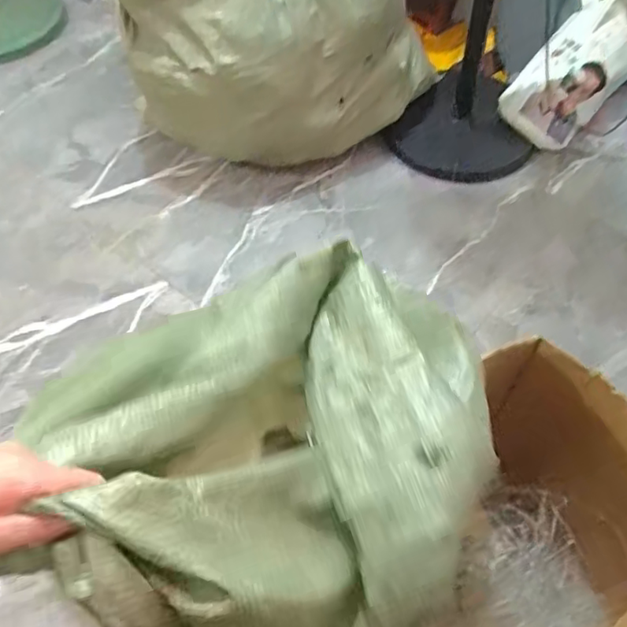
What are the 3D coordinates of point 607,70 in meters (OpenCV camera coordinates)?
(0.713, -0.589, 1.365)

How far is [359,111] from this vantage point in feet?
4.630

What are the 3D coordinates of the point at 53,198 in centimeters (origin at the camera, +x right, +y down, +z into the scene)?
(-67.1, -29.7, 151.3)

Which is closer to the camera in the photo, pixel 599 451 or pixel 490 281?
pixel 599 451

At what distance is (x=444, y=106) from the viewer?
1.635m

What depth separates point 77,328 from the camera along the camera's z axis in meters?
1.312

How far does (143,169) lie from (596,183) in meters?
1.180

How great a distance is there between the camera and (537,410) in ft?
2.972

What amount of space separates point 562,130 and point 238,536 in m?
1.394

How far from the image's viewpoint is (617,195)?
1459 mm

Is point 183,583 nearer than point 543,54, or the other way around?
point 183,583

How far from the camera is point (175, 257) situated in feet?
4.525

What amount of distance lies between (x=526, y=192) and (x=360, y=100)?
0.480m

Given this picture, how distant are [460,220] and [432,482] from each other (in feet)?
3.247

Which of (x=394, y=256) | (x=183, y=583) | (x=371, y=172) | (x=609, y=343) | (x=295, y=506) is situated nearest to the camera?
(x=183, y=583)

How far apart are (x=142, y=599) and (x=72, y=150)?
1581mm

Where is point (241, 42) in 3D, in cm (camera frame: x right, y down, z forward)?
(-14.9, -56.2, 119.1)

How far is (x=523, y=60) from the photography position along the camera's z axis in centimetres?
163.4

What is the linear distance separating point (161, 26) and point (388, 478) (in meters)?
1.154

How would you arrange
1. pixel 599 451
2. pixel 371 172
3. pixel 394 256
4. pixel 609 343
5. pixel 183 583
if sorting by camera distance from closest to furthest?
pixel 183 583, pixel 599 451, pixel 609 343, pixel 394 256, pixel 371 172

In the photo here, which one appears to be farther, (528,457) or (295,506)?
(528,457)

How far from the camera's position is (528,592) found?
84.8 centimetres

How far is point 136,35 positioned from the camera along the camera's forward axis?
1338 mm
